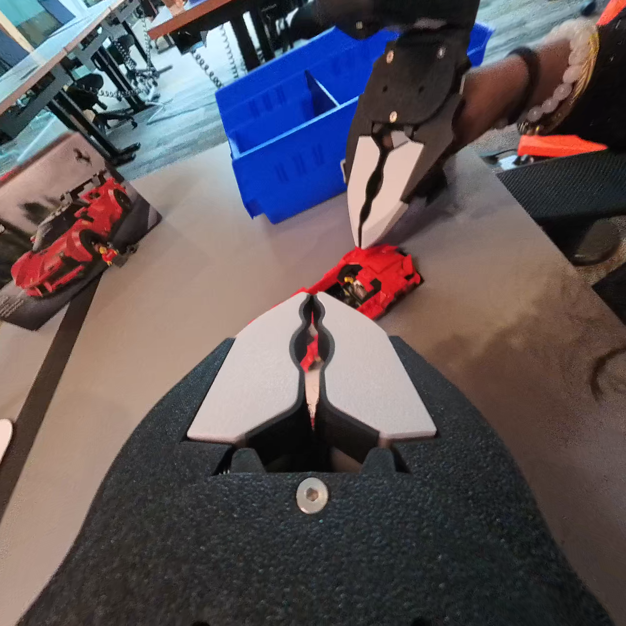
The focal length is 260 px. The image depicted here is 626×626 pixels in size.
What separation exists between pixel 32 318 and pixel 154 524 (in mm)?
519

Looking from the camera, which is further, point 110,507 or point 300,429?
point 300,429

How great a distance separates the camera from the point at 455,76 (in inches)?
6.95

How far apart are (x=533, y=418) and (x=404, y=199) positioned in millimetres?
183

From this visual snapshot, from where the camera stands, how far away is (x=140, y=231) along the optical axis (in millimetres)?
437

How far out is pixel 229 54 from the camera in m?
2.990

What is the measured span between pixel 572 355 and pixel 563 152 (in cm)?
124.4

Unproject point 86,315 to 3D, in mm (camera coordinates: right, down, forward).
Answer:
(-329, 4, 383)

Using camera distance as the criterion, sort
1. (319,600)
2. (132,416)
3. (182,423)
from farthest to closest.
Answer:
(132,416) > (182,423) > (319,600)

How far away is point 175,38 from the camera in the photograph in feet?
4.098

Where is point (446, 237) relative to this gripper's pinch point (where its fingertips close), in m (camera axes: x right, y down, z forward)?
(0.138, -0.069, 0.126)

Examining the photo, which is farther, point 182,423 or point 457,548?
point 182,423

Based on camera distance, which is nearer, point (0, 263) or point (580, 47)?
point (580, 47)

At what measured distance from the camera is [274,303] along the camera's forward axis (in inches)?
11.56

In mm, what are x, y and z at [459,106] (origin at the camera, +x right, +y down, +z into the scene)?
(99, -140, 178)

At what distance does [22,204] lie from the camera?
33.2cm

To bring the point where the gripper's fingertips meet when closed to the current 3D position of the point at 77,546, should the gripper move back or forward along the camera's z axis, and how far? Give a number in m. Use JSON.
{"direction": "back", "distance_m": 0.097}

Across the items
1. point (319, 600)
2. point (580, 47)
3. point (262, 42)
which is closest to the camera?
point (319, 600)

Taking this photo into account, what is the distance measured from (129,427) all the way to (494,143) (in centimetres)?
174.5

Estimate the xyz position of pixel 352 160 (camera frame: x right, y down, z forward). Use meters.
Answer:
(0.036, -0.137, 0.236)

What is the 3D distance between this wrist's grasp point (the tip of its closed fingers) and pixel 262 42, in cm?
253.1

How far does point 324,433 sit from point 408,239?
0.255m

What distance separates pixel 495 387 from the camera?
193 mm

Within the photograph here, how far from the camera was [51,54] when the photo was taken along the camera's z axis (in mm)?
1950

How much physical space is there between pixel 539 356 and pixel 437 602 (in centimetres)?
21.7

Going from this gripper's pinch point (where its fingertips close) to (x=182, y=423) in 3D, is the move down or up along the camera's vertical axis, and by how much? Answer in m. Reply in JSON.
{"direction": "down", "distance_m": 0.037}

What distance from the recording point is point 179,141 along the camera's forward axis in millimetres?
2365
